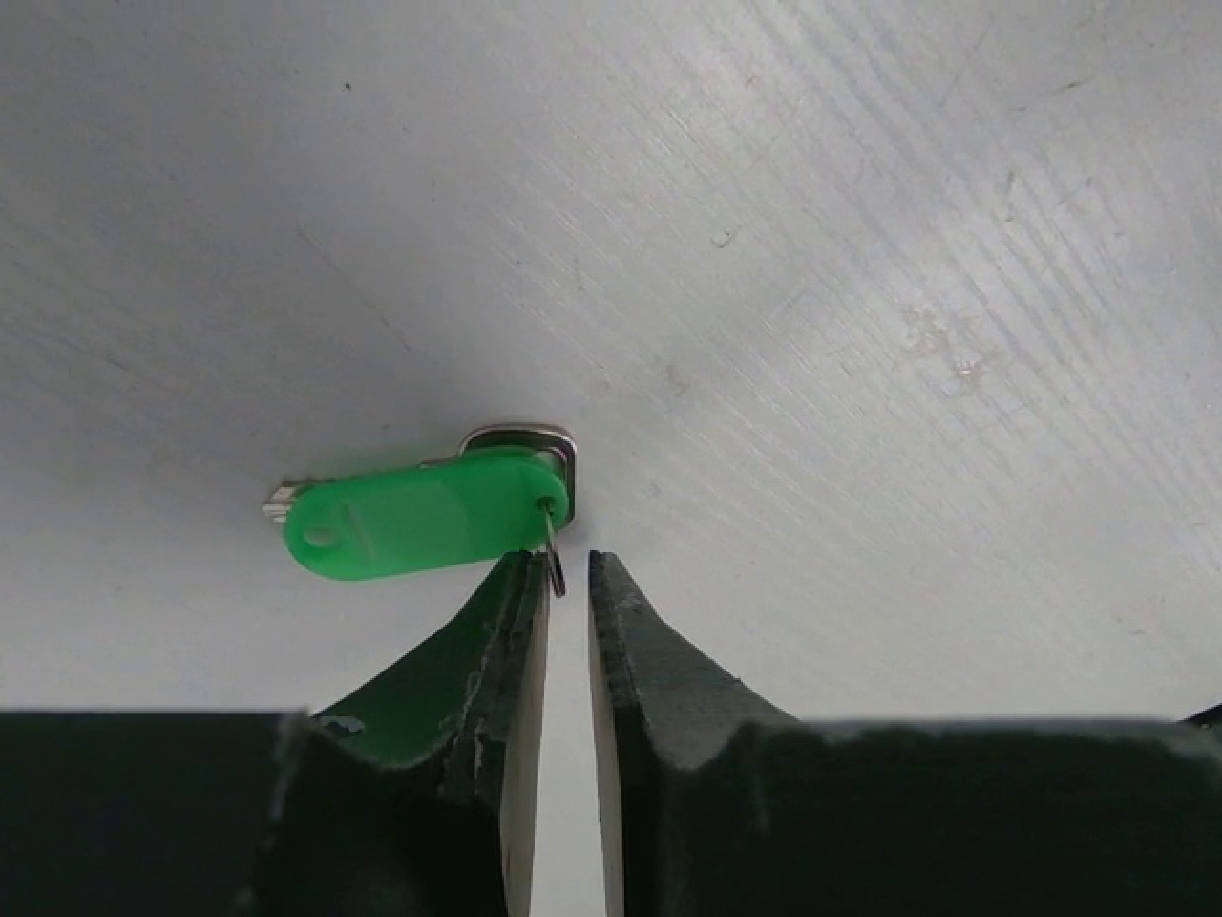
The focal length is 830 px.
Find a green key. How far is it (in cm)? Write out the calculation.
Location: (459, 511)
Opposite edges: (278, 492), (574, 510)
Size in pixels = sqrt((574 - 278)**2 + (510 - 492)**2) = 297 px
Actual size ~ 4.9 cm
Depth = focal length * actual size / size in pixels = 830 * 4.9 / 297 = 13.7 cm
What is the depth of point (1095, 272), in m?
0.127
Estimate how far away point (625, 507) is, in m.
0.150
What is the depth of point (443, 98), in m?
0.096
